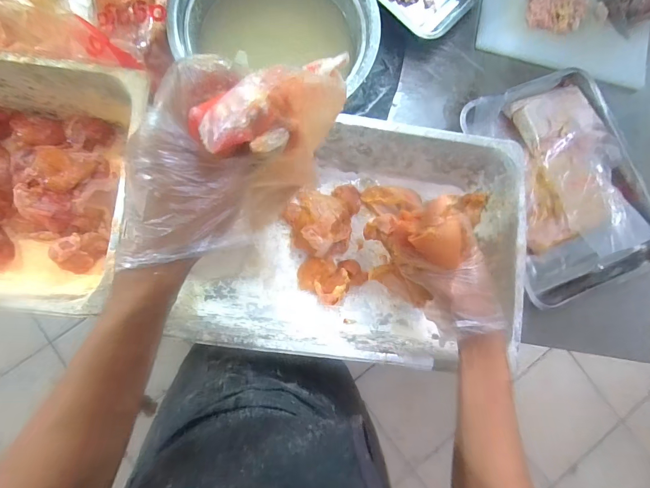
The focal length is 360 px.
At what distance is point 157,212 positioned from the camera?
22.1cm

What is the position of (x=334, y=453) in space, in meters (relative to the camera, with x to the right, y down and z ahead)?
(0.007, 0.159, 0.271)

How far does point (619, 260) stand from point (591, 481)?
56.26 inches

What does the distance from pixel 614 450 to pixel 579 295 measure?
4.643 ft

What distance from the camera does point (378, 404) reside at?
1.586 m

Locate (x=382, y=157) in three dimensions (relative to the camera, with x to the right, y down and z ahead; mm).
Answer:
(92, -140, 577)

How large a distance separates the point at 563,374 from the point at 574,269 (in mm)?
1165

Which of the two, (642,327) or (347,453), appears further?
(642,327)

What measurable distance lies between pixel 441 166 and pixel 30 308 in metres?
0.599

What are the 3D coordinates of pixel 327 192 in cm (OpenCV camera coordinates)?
(0.5, -9.1, 63.5)

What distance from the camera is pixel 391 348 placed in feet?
1.602

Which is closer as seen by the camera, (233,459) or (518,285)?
(233,459)

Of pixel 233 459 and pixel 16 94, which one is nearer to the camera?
pixel 233 459

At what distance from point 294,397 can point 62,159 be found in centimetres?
48.4

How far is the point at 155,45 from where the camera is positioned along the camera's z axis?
0.566 meters

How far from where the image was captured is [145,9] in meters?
0.560

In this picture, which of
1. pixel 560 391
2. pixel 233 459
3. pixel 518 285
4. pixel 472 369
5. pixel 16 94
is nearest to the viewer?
pixel 233 459

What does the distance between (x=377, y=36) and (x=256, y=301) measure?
1.521 feet

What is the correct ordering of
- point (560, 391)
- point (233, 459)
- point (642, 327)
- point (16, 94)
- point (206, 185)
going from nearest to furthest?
point (206, 185), point (233, 459), point (16, 94), point (642, 327), point (560, 391)

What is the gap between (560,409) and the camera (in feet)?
5.038

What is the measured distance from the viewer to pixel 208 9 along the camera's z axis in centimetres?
57.9

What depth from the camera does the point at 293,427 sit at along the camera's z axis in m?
0.307

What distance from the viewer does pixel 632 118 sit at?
0.730 m
